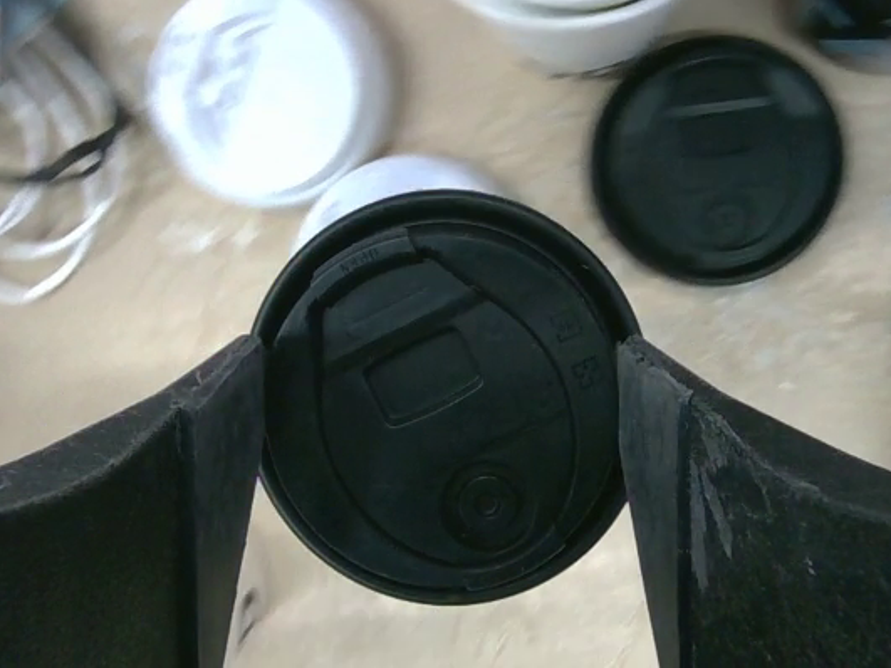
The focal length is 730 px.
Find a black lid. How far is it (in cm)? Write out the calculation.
Pixel: (720, 131)
Edges: (593, 160), (841, 160)
Apparent span = 841 - 593 = 248 px
Physical span: about 8.0 cm
Distance = focal length * physical span / apparent span = 730 * 8.0 / 248 = 23.5 cm
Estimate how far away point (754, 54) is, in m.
0.233
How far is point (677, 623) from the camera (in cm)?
10.8
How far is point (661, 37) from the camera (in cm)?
27.1
